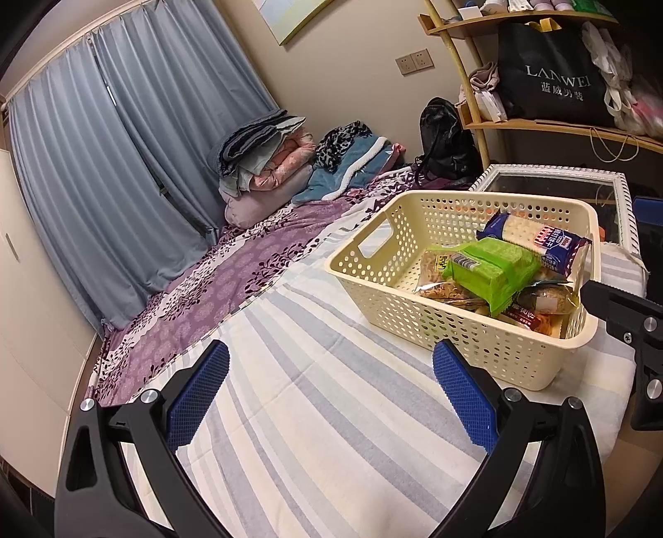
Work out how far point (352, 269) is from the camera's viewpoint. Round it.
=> 13 in
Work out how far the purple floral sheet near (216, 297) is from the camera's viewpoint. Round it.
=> 35 in
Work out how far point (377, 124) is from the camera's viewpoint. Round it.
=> 46 in
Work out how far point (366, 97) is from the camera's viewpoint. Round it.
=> 42 in
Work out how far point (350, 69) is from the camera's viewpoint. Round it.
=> 40 in
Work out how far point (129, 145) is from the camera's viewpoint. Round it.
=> 39 in
